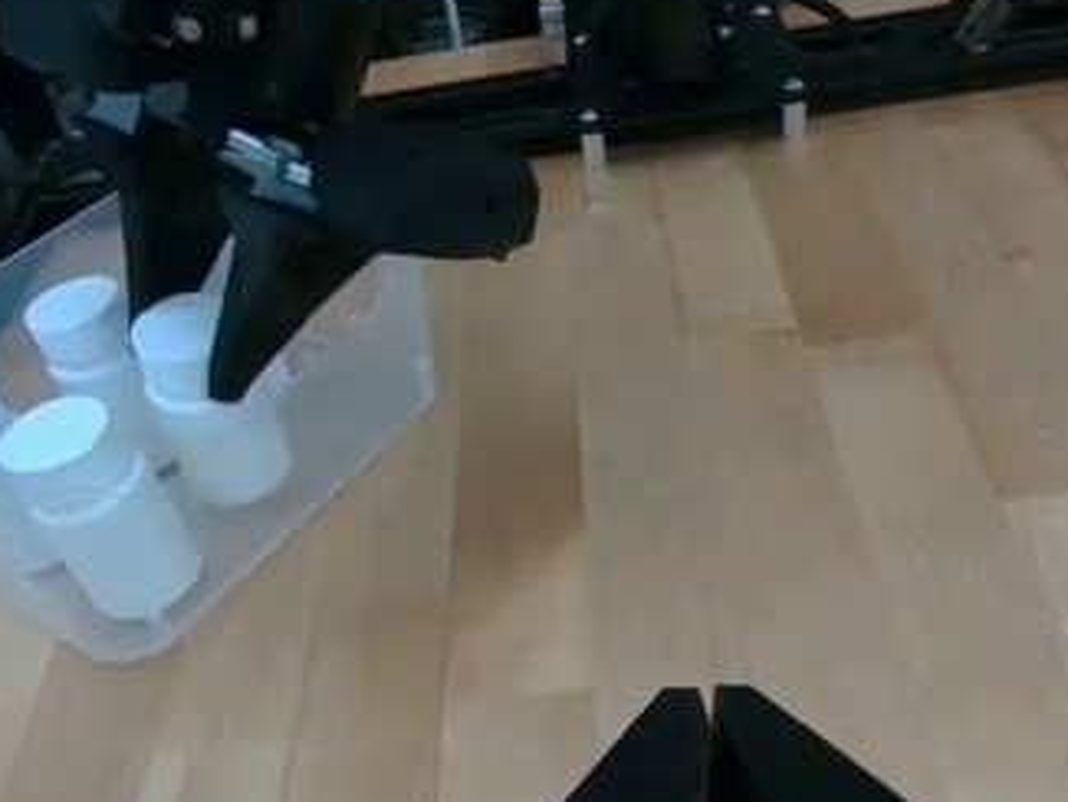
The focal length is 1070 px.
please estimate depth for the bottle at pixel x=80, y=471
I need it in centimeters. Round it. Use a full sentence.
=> In this image, the depth of the bottle at pixel x=80, y=471 is roughly 32 cm.
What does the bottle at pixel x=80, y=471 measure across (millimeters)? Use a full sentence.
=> The estimated width of the bottle at pixel x=80, y=471 is 38 mm.
